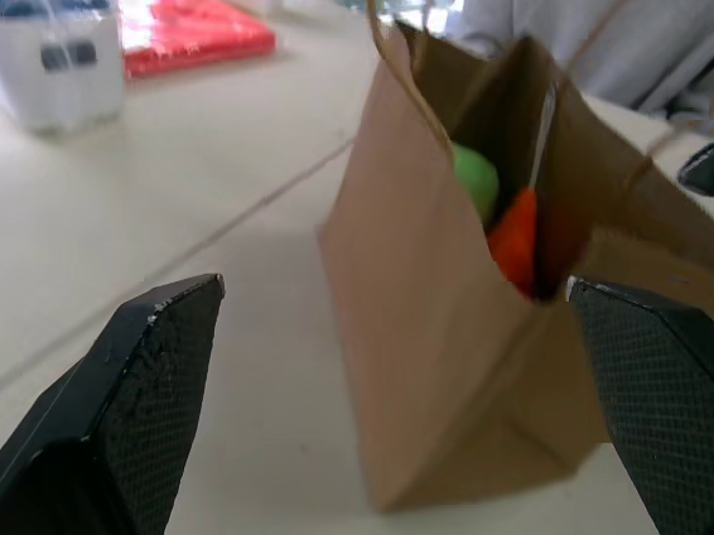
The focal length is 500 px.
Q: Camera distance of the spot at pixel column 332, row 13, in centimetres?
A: 73.7 cm or so.
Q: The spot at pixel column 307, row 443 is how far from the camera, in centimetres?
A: Approximately 24.1 cm.
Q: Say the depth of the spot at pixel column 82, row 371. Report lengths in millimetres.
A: Somewhere near 63 mm.
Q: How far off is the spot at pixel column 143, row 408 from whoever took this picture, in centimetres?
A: Approximately 6.5 cm.
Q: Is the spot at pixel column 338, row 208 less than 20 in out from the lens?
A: yes
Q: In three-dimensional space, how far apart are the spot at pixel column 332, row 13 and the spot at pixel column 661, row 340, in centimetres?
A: roughly 77.4 cm
